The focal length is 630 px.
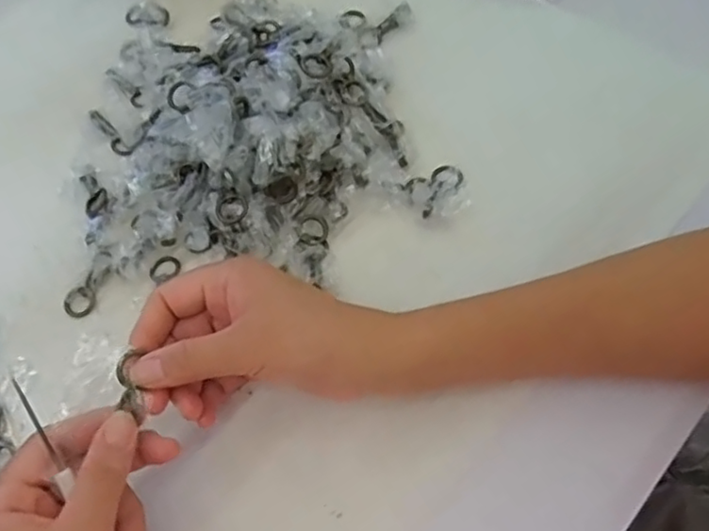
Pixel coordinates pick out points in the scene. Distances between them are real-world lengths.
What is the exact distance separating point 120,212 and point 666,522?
0.474 m

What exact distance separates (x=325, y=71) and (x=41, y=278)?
261 mm

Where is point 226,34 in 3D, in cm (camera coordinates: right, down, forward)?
(-10.3, -18.6, 50.5)

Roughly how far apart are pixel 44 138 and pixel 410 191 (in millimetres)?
305

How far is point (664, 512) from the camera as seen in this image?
1.593 feet

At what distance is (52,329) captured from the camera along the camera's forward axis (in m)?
0.436

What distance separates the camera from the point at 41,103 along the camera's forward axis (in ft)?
1.728

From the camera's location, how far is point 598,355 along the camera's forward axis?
35.5 cm

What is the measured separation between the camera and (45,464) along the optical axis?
0.315 m

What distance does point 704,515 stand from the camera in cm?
49.2

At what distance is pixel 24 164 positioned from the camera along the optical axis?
0.500 metres

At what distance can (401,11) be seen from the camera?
20.52 inches

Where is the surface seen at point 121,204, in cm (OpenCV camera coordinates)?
(-17.4, -4.6, 46.1)

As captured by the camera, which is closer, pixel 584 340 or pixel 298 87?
pixel 584 340

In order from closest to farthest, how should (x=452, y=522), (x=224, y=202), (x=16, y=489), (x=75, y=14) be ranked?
(x=16, y=489)
(x=452, y=522)
(x=224, y=202)
(x=75, y=14)

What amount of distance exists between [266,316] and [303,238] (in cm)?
12.4

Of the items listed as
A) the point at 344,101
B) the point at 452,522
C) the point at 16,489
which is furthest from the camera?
the point at 344,101

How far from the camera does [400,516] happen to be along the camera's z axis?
350mm

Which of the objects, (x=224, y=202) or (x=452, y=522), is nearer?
(x=452, y=522)

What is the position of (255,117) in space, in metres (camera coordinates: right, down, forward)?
(-0.067, -0.099, 0.421)

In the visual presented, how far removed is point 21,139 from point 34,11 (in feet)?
0.514

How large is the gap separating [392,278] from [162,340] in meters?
0.163

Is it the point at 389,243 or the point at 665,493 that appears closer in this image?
the point at 389,243
